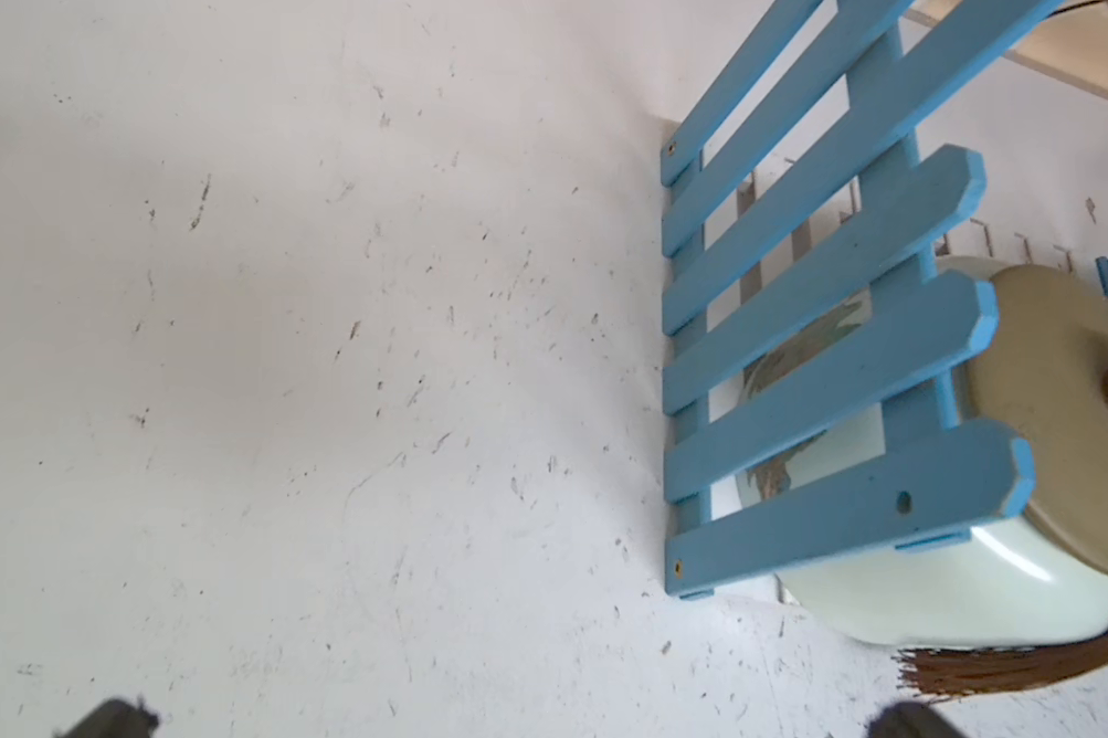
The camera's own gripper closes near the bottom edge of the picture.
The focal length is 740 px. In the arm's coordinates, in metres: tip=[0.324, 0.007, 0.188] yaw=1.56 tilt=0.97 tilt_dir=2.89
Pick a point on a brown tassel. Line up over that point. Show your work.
Brown tassel: pixel (950, 674)
Spot straight below the gripper: (344, 724)
Offset right in the image ≈ 0.223 m
Offset up in the image ≈ 0.014 m
Image right, in the arm's axes = (cos(yaw), sin(yaw)) = (cos(1.56), sin(1.56)) = (0.011, 1.000)
Image up, in the arm's axes = (-sin(yaw), cos(yaw)) = (-1.000, 0.011)
Move = offset right · image right + offset up · image up = 0.223 · (0.011, 1.000) + 0.014 · (-1.000, 0.011) = (-0.012, 0.223) m
New position = tip + move = (0.324, 0.007) + (-0.012, 0.223) = (0.312, 0.230) m
Length of the move = √((-0.012)² + 0.223²) = 0.223 m
Lined up already (within 0.02 m)? 0.223 ≥ 0.02, so no
